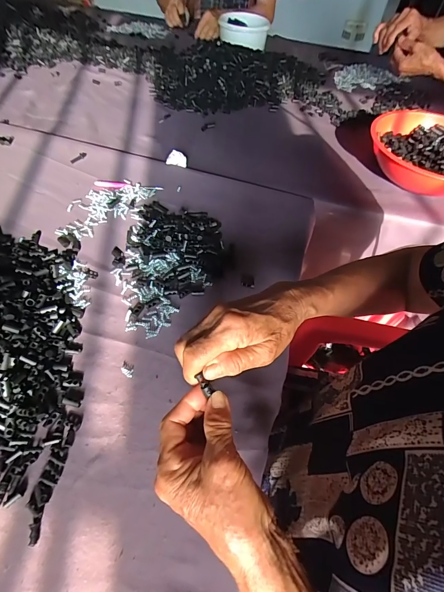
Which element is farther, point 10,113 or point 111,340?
point 10,113

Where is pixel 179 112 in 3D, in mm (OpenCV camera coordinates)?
(-105, -452, 758)

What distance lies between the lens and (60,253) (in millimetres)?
446

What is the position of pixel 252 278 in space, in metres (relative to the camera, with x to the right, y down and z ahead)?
(0.044, -0.025, 0.447)

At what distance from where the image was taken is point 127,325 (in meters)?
0.390

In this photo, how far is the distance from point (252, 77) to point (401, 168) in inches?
19.13

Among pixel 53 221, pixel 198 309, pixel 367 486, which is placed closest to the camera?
pixel 367 486

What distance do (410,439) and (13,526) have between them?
0.330 m

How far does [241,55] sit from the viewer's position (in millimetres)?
832

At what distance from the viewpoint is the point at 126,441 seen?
31.6 cm

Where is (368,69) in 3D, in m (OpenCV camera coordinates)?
(0.451, -0.700, 0.951)

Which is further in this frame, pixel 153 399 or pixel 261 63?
pixel 261 63

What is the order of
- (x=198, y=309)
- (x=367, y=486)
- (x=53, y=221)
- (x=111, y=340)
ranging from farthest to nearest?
(x=53, y=221) → (x=198, y=309) → (x=111, y=340) → (x=367, y=486)

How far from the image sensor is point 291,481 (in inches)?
12.55

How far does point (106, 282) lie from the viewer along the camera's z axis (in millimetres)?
427

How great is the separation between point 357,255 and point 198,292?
40.8cm

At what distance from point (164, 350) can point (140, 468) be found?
127 mm

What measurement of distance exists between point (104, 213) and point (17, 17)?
2.724 ft

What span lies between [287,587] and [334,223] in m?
0.562

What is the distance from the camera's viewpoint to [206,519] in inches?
7.72

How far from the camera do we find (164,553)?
269 mm

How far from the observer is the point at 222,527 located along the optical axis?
19.1 cm

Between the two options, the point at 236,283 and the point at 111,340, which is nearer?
the point at 111,340
